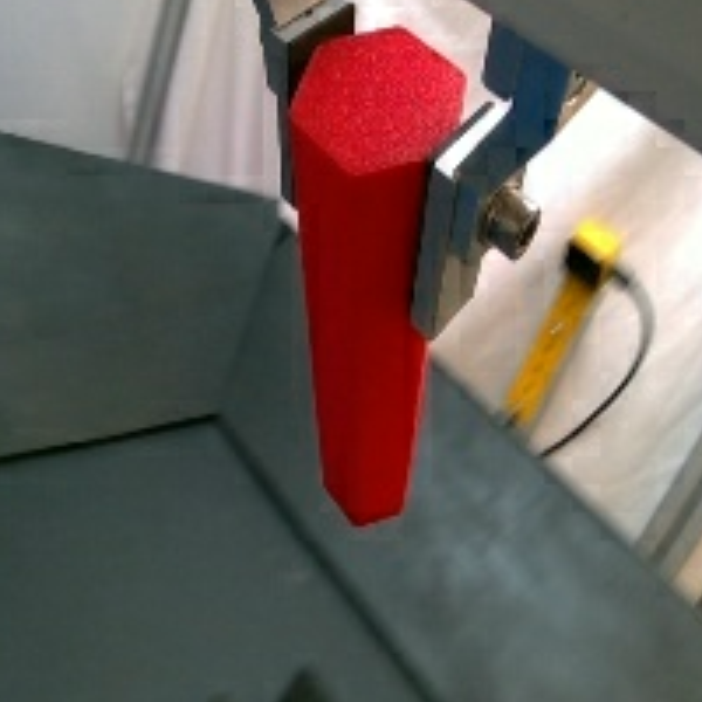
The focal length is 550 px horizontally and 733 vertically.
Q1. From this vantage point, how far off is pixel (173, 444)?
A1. 56.1 cm

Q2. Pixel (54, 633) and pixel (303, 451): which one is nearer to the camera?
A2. Pixel (54, 633)

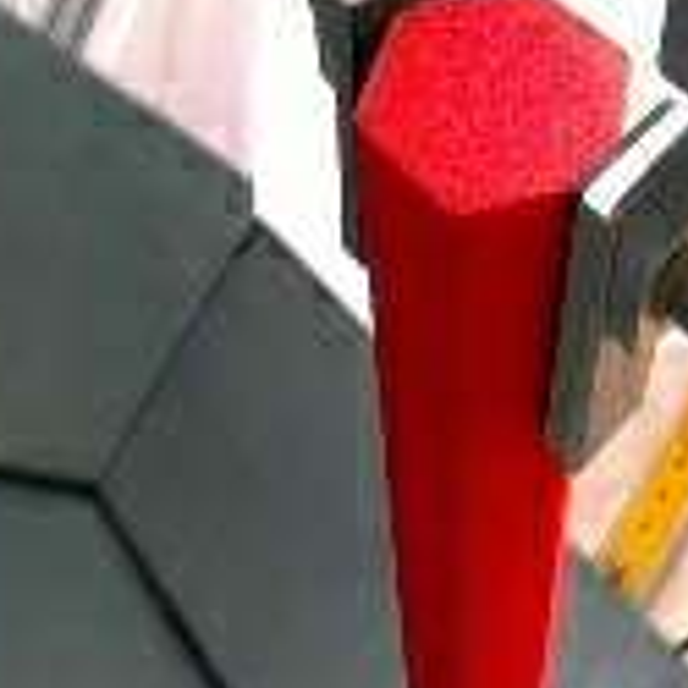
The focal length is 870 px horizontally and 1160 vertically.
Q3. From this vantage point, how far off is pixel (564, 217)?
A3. 11.6 cm

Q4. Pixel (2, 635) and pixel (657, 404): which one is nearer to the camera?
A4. Pixel (2, 635)

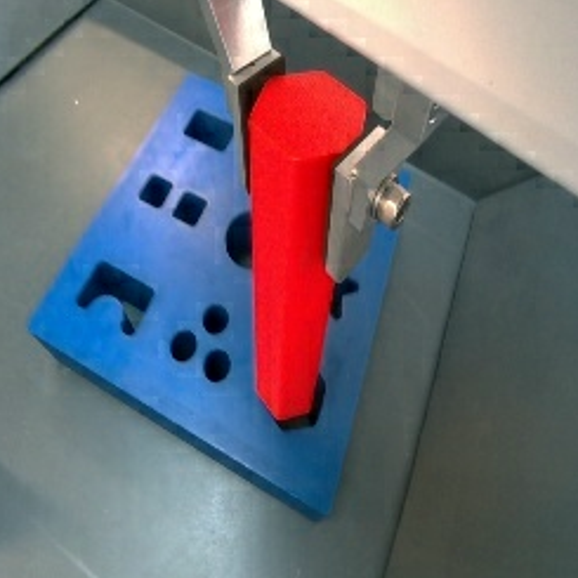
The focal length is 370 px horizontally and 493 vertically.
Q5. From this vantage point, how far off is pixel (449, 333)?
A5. 32.4 cm

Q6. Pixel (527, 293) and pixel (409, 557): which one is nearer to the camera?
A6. Pixel (409, 557)

